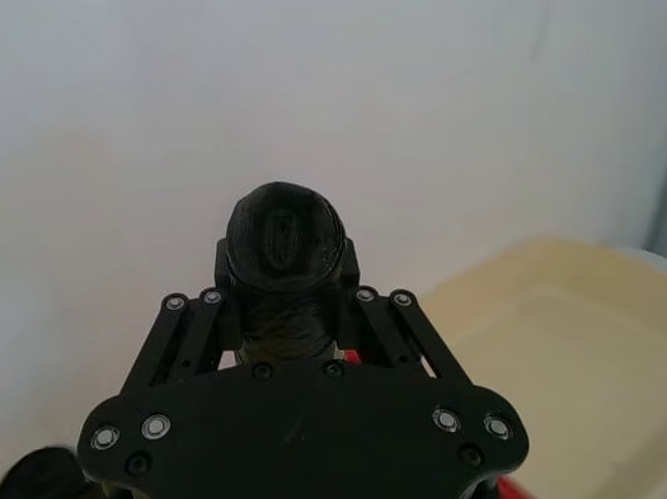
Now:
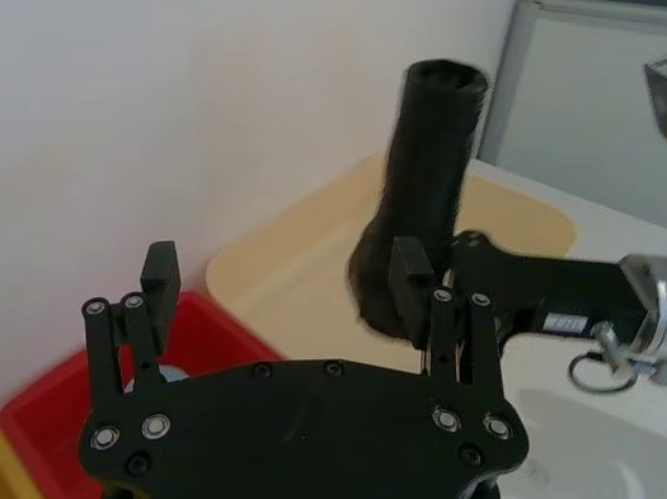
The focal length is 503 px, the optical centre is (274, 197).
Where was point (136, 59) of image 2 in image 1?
[393, 117]
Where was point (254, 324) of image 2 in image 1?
hidden
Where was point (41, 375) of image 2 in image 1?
hidden
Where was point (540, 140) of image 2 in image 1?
out of view
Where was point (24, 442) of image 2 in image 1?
hidden
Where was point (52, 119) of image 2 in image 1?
[323, 158]
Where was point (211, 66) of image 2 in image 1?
[450, 132]
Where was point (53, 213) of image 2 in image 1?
hidden
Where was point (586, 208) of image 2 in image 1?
out of view
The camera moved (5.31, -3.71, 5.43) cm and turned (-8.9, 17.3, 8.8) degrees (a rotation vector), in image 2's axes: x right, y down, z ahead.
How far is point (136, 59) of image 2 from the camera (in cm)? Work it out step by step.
Match in image 1: (393, 117)
Lens distortion: small
Without the rotation = (393, 117) rotated by (8.9, -17.3, -8.8) degrees = (221, 31)
Disparity in x = 221 - 136 = 85 px
Pixels from centre = 221 - 274 = -53 px
Depth = (focal length · move right - pixels from centre · move ahead) / disparity = (503 · 5.31 - (-53) · 5.43) / 85 = (2670.93 - (-287.79)) / 85 = 2958.72 / 85 = 34.8 cm
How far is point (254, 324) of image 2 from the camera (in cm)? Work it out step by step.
Match in image 1: hidden, so can't triangulate
Depth ≈ 56.1 cm
